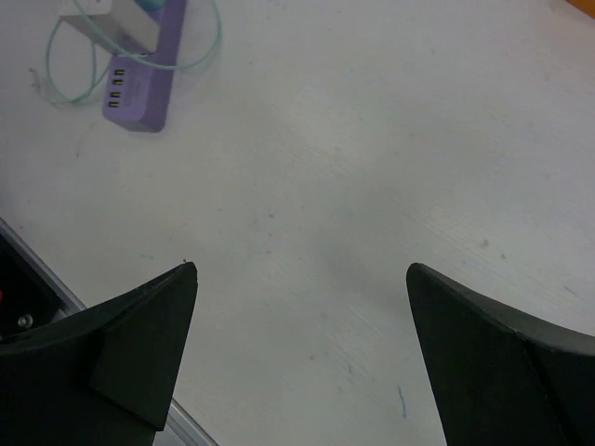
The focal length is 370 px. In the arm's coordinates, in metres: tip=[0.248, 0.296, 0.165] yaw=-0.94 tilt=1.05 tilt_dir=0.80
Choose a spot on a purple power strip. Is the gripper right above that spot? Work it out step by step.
Purple power strip: at (139, 88)
Spot straight below the gripper: (355, 277)
Error right in the image ≈ -0.188 m
Error up in the image ≈ 0.171 m
Image right, in the arm's axes = (cos(yaw), sin(yaw)) = (cos(-0.94), sin(-0.94)) = (0.590, -0.808)
Image up, in the arm's axes = (-sin(yaw), cos(yaw)) = (0.808, 0.590)
Move = error right * image right + error up * image up = -0.188 * (0.590, -0.808) + 0.171 * (0.808, 0.590) = (0.027, 0.253) m
Target = tip + move = (0.248, 0.296) + (0.027, 0.253) = (0.275, 0.549) m
Distance to move = sqrt(0.027^2 + 0.253^2) = 0.254 m
Lined up (within 0.02 m)? 0.254 >= 0.02, so no
